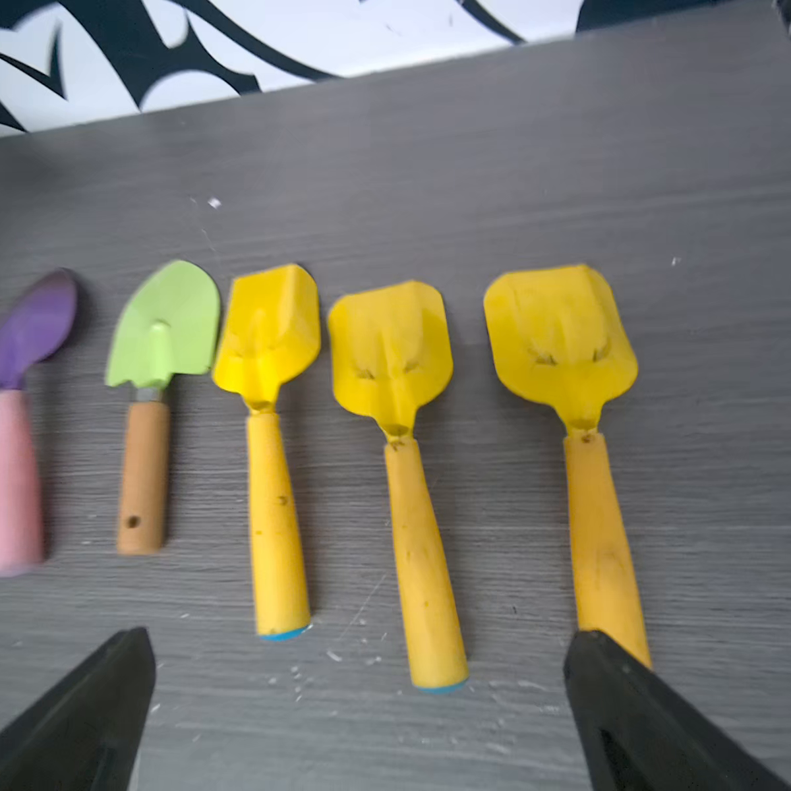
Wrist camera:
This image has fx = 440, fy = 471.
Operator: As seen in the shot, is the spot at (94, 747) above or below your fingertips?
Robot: below
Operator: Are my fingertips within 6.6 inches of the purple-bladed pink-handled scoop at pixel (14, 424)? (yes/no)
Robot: no
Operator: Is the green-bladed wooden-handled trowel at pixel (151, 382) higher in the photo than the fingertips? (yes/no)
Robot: yes
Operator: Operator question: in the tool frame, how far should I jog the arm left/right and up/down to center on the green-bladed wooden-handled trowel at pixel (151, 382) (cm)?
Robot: left 14.1 centimeters and down 2.8 centimeters
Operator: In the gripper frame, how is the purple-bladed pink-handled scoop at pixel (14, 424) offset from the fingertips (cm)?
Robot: left 22.2 centimeters, down 4.7 centimeters and forward 17.1 centimeters
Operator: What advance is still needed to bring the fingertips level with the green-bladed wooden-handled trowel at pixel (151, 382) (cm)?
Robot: ~18.7 centimeters
